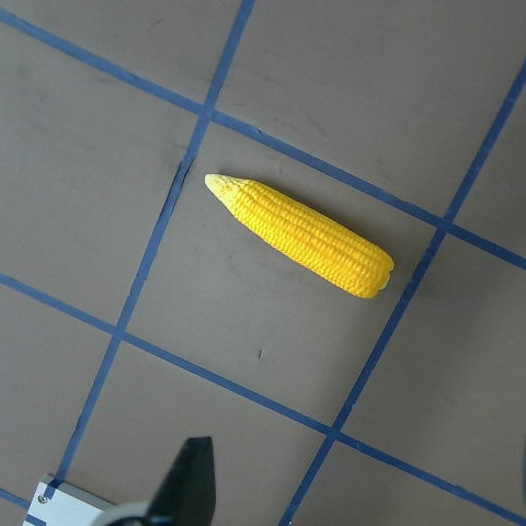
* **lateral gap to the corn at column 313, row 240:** Left 2.2 centimetres.
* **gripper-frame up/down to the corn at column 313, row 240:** Up 4.9 centimetres.
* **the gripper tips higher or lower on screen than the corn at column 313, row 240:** Lower.
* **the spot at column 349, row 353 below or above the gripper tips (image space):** Above.
